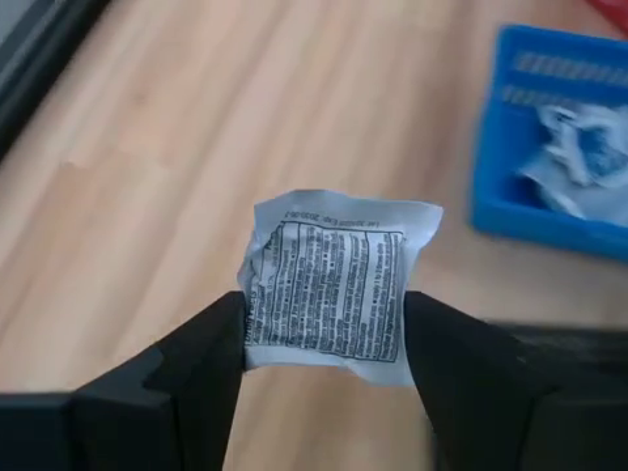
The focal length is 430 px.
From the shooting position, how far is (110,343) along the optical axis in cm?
23.2

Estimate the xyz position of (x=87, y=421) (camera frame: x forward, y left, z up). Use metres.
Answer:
(0.036, 0.020, -0.017)

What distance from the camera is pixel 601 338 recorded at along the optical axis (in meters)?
0.19

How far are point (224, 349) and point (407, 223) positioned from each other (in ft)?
0.18

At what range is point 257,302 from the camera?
0.10 m

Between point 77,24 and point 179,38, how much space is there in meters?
0.07

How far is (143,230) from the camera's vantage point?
0.26 metres

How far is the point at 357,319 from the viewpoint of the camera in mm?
103

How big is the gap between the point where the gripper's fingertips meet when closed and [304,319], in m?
0.01

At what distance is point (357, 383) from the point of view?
23.0cm

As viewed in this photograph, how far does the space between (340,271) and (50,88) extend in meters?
0.29

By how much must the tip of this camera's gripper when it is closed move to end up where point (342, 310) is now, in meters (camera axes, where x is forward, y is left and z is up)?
(-0.007, -0.003, 0.002)

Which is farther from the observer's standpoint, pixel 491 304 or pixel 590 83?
pixel 590 83

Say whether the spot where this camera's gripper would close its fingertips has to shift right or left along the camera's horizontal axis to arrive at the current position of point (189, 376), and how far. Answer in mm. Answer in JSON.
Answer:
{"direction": "left", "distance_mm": 22}

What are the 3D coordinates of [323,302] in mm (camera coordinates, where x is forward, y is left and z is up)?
(102, -2, -16)

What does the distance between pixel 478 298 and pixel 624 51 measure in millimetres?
167

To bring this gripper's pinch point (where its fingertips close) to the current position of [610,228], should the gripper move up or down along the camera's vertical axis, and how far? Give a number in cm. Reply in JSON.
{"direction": "up", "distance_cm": 2.3}

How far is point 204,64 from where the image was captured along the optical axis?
0.30 m

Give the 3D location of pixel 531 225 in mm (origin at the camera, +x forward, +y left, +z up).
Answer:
(225, -112, 5)

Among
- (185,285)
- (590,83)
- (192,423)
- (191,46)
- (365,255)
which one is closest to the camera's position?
(192,423)

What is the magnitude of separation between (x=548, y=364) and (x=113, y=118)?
0.29m

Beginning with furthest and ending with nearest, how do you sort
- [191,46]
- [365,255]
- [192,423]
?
[191,46]
[365,255]
[192,423]

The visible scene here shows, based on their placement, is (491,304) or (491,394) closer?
(491,394)

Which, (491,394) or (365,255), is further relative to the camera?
(365,255)

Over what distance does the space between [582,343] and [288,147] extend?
19.3cm

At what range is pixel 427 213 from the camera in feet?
0.36

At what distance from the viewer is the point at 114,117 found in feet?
0.92
